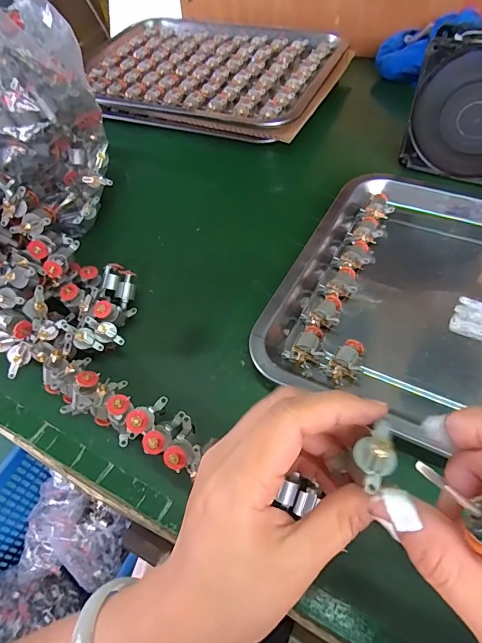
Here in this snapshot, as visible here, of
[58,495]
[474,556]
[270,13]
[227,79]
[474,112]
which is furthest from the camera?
[58,495]

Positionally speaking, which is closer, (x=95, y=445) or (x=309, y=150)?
(x=95, y=445)

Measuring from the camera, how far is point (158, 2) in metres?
0.846

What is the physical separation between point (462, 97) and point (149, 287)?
1.091 feet

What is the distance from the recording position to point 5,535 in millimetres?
883

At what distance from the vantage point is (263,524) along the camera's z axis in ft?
0.523

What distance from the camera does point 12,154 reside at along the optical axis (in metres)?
0.343

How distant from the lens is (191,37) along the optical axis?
0.629 m

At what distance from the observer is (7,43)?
0.279 metres

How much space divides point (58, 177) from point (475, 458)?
15.01 inches

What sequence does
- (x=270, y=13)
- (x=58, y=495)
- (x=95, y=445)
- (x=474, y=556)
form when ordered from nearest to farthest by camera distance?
(x=474, y=556)
(x=95, y=445)
(x=270, y=13)
(x=58, y=495)

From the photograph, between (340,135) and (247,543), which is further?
(340,135)

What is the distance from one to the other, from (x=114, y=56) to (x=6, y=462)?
2.511 ft

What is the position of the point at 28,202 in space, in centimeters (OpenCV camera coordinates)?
(-16.3, -9.1, 32.0)

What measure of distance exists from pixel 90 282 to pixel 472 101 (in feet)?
1.228

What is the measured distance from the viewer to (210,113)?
1.631 feet

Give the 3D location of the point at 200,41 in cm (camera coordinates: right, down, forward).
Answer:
(-6.0, -41.1, 61.4)

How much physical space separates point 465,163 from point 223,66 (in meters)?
0.336

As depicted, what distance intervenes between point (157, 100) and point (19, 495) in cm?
82.7

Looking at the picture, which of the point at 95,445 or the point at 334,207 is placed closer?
the point at 95,445

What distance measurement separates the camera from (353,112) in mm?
600

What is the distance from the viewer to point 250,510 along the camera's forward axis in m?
0.157

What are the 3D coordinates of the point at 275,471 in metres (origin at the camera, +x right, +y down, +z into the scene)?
(0.013, 0.057, 0.160)
